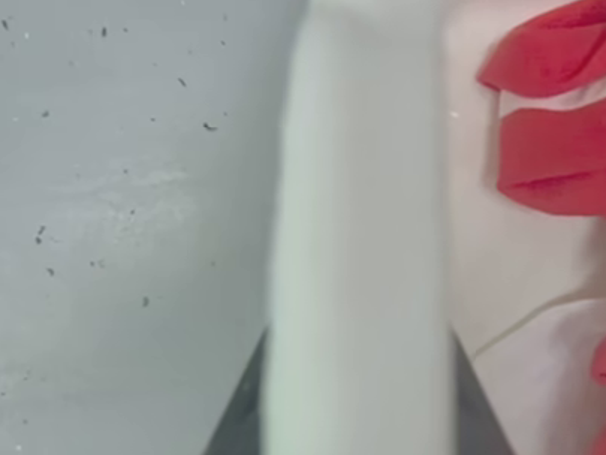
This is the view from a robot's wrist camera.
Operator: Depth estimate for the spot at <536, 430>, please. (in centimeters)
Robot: ~20.9 centimeters
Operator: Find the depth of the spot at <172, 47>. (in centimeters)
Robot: ~22.7 centimeters
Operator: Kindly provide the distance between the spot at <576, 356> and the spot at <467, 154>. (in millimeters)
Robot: ~69 millimeters
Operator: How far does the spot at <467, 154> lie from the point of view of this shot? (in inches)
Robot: ~8.8 inches
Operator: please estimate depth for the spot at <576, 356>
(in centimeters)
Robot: ~20.7 centimeters
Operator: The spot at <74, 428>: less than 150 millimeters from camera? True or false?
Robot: false
